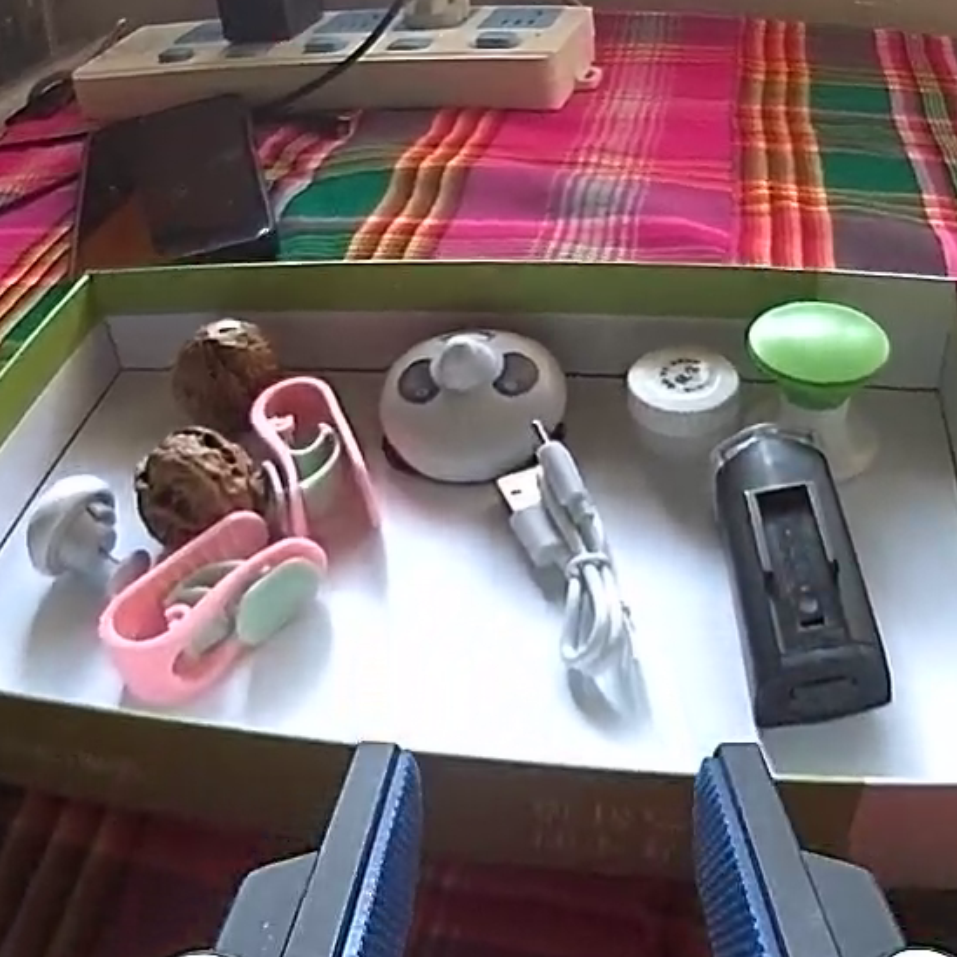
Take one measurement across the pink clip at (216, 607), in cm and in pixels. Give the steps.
True span ≈ 2.7 cm
Opposite edges: (176, 549), (247, 651)
Span in the image = sqrt((247 - 176)^2 + (651 - 549)^2) = 124 px
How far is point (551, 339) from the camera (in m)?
0.27
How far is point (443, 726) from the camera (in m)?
0.20
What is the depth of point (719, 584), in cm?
22.6
